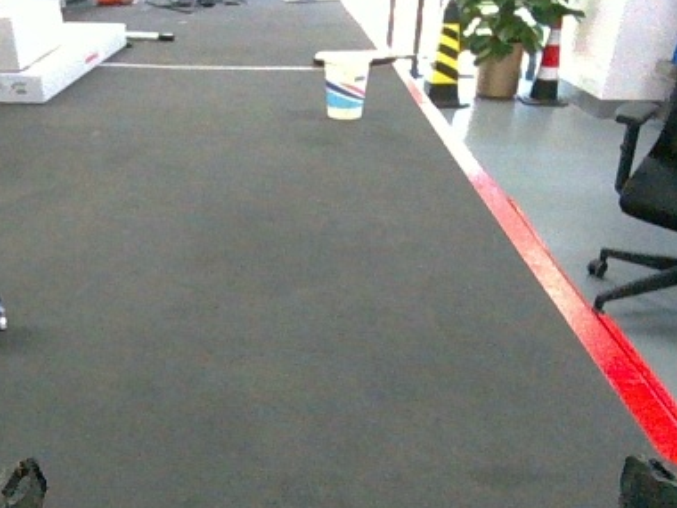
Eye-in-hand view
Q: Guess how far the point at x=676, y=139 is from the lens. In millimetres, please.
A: 2243
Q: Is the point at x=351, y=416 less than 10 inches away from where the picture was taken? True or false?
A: False.
